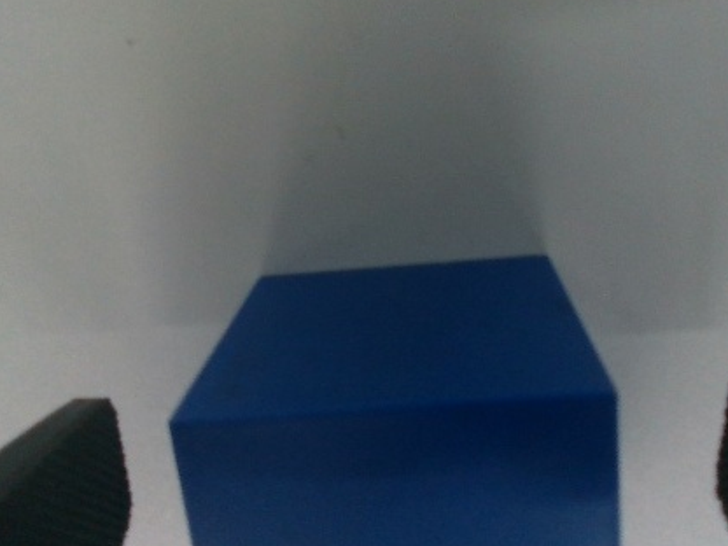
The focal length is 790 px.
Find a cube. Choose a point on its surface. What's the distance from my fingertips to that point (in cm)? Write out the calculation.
Where the fingertips would meet: pixel (414, 457), depth ≈ 11.9 cm
Cube: pixel (398, 412), depth ≈ 11.0 cm
Forward = object depth − fingertip depth = 11.0 − 11.9 = -0.9 cm
Right of the fingertips ≈ -0.3 cm
Down from the fingertips ≈ -0.9 cm
Total distance = √(forward² + right² + down²) = √((-0.9)² + (-0.3)² + (-0.9)²) = 1.3 cm
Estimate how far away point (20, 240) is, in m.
0.152
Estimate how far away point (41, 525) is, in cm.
9.5
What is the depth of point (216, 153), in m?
0.147
